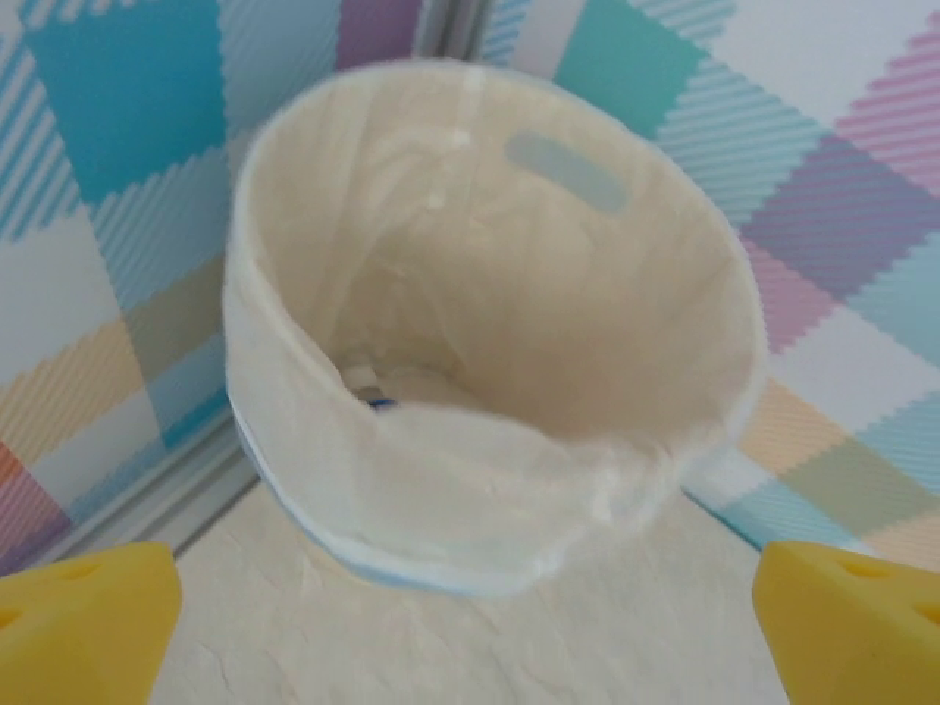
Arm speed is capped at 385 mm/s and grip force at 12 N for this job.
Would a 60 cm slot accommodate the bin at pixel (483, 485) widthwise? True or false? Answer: true
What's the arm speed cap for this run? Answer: 385 mm/s
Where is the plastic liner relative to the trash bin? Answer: The liner is inside the trash bin and folded over its rim.
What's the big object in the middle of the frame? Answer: a lined trash bin
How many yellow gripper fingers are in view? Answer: two
